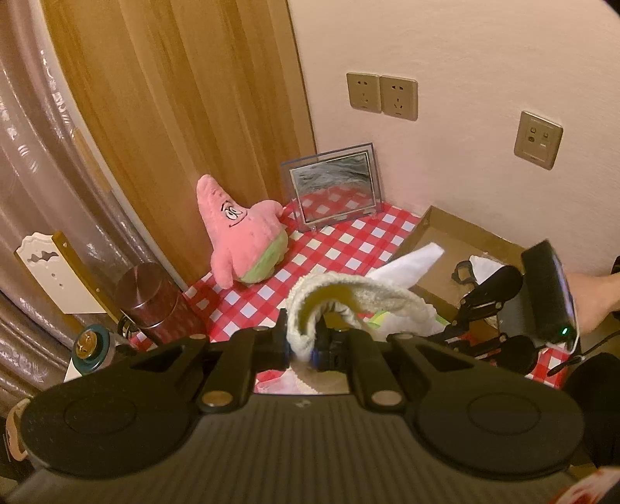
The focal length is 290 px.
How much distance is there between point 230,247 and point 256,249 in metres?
0.051

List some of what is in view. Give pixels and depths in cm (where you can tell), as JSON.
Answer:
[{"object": "red checked table", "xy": [341, 248], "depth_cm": 66.8}, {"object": "cream towel", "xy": [349, 301]}, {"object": "cardboard box", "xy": [457, 240], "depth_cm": 60.9}]

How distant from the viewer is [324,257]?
2.162ft

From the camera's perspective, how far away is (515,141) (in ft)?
1.312

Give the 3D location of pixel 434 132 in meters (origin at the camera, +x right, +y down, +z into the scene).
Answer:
(0.273, -0.236, 0.526)

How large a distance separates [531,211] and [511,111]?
0.693ft

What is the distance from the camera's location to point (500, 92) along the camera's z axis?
36.6 cm

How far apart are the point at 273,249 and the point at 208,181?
0.643 feet

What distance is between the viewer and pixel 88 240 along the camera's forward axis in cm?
113.7

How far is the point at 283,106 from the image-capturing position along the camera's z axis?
66.4cm

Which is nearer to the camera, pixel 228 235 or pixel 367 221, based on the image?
pixel 228 235

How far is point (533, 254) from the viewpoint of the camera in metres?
0.196

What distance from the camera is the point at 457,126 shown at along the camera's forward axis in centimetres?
48.0

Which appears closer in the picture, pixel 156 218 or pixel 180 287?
pixel 156 218

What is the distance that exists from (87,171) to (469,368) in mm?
1454

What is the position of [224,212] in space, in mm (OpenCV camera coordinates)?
(-162, -69, 582)

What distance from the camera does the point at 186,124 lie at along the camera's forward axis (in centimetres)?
50.3

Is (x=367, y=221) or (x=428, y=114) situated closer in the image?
(x=428, y=114)
